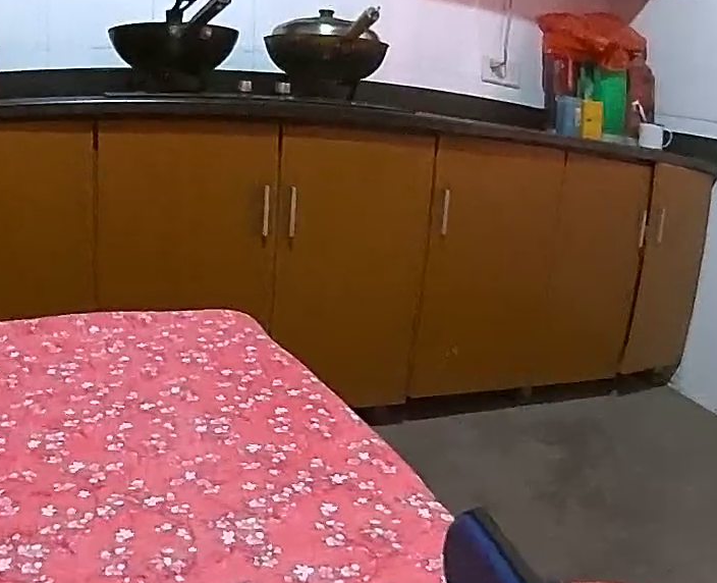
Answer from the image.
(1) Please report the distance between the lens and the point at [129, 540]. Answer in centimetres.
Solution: The camera is 32 cm from the point at [129, 540].
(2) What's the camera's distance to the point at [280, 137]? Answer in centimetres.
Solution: 128 cm or so.
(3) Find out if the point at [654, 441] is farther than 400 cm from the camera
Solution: no
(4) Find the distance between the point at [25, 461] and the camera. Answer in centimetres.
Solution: Around 38 cm.
